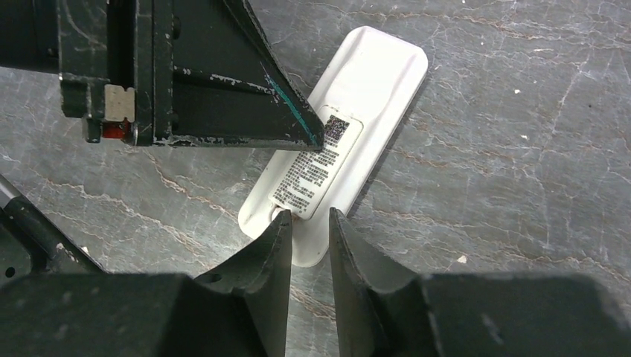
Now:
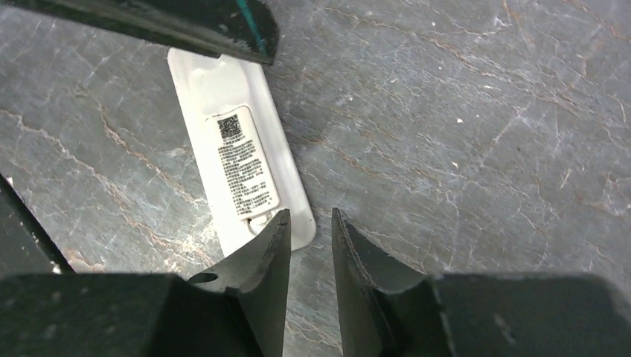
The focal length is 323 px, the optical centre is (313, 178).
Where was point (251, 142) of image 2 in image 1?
moved
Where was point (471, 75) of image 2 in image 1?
[517, 42]
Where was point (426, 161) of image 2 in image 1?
[493, 140]
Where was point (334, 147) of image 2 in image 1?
[394, 147]
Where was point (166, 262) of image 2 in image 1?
hidden
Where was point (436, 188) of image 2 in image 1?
[511, 166]
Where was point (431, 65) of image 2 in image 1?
[472, 43]
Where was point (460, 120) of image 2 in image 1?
[517, 91]
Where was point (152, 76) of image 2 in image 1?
hidden
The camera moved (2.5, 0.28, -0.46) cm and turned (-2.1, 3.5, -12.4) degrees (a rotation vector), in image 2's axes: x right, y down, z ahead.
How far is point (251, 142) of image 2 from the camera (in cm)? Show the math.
Match in image 1: it moved, so can't triangulate
Estimated depth ≈ 16.1 cm
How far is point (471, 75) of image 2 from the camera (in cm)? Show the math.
Match in image 1: (517, 42)
Lens distortion: small
Corrected for the turn = (517, 42) rotated by (2.1, -3.5, 12.4) degrees = (518, 78)
Parallax in x = 518 − 471 = 47 px
Pixels from centre = 518 − 313 = 205 px
Depth = (focal length × move right − pixels from centre × move ahead) / parallax = (323 × 2.5 − 205 × (-0.46)) / 47 = (807.5 − (-94.3)) / 47 = 901.8 / 47 = 19.2 cm
